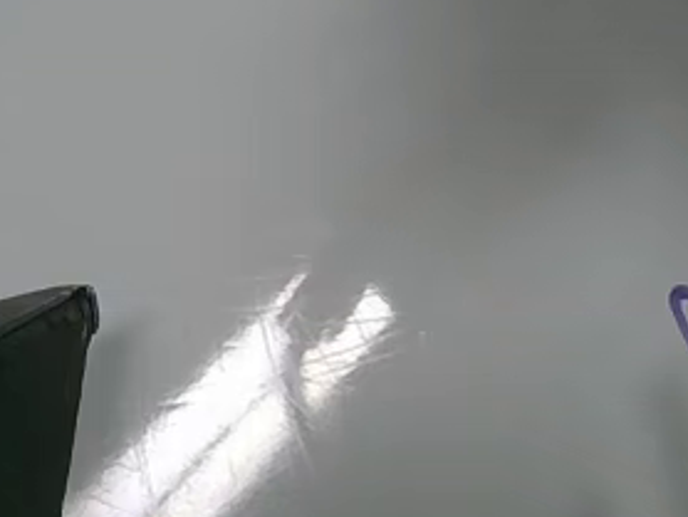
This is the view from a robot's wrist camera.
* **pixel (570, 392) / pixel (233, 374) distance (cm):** 5
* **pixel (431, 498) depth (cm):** 12
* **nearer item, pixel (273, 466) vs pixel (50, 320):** pixel (50, 320)
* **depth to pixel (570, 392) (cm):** 13
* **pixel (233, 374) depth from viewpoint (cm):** 12
